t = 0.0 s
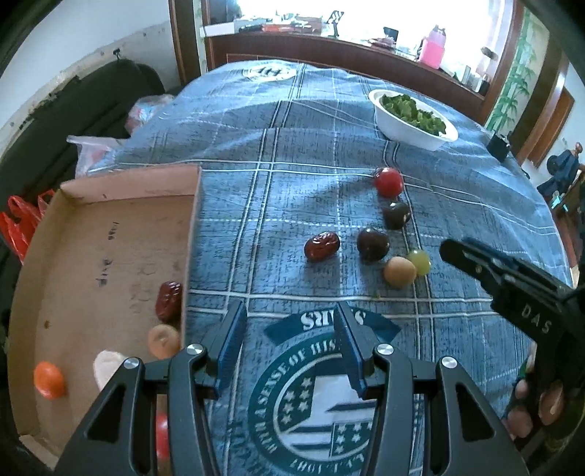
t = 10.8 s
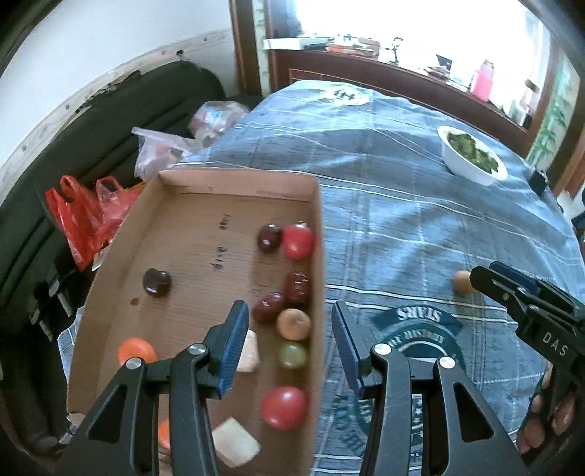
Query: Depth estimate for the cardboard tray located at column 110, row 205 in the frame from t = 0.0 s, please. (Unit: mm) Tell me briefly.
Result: 193 mm, roughly.
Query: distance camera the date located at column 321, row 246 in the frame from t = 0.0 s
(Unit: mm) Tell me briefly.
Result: Looks like 175 mm.
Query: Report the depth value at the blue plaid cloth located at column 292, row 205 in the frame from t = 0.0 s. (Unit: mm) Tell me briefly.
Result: Its depth is about 211 mm.
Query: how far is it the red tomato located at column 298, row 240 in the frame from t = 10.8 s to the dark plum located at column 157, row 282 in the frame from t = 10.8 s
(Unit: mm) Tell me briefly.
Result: They're about 135 mm apart.
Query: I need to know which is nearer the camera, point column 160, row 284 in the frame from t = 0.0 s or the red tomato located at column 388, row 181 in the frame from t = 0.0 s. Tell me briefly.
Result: Point column 160, row 284 in the frame from t = 0.0 s is the nearer one.
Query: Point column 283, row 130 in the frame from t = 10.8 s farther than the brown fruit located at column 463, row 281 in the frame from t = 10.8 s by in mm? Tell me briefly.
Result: The gap is 184 mm.
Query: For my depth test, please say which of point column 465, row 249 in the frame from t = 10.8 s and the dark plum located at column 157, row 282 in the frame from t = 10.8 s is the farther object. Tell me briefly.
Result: That would be point column 465, row 249 in the frame from t = 10.8 s.
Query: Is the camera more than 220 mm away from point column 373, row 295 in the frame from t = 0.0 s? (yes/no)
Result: No
